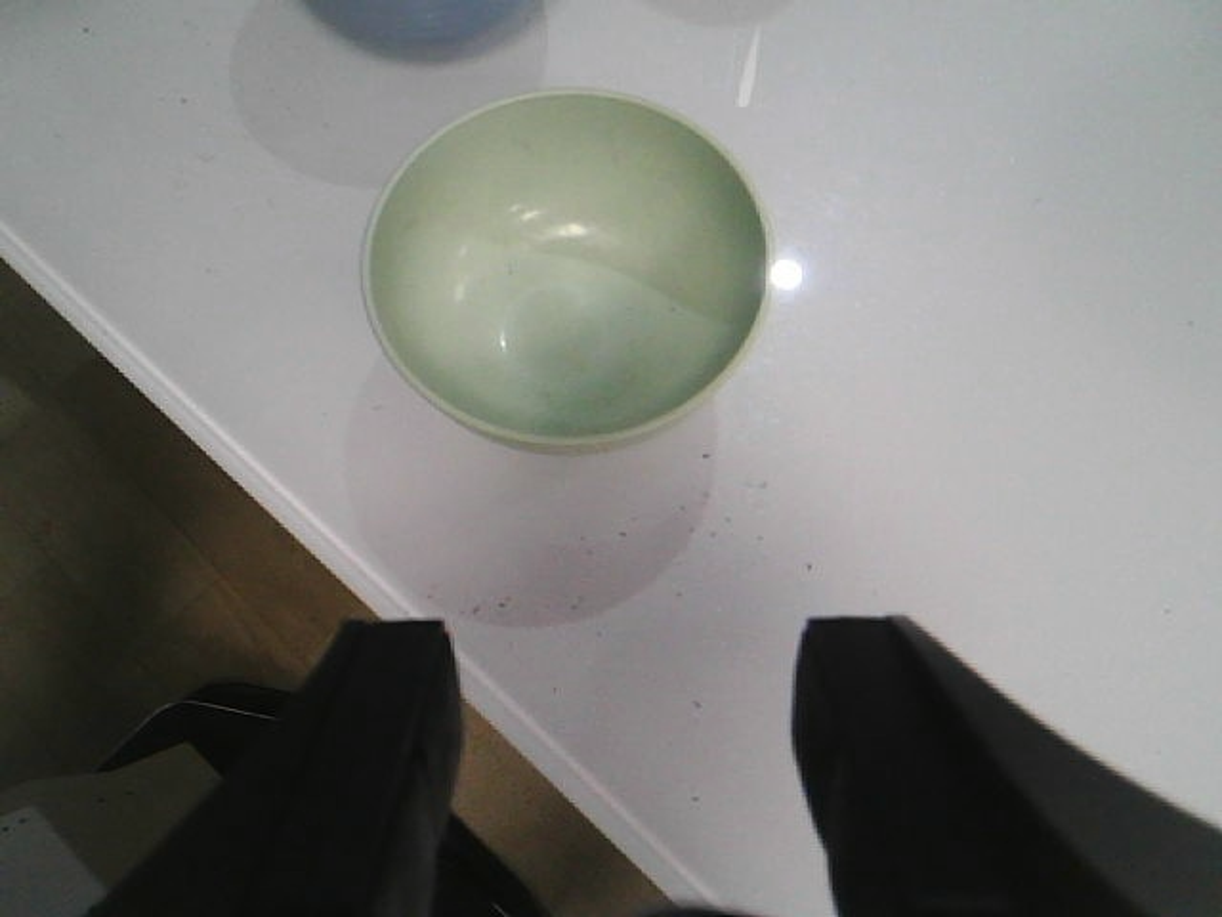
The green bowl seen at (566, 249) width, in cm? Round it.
13
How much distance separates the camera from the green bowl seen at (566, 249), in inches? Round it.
14
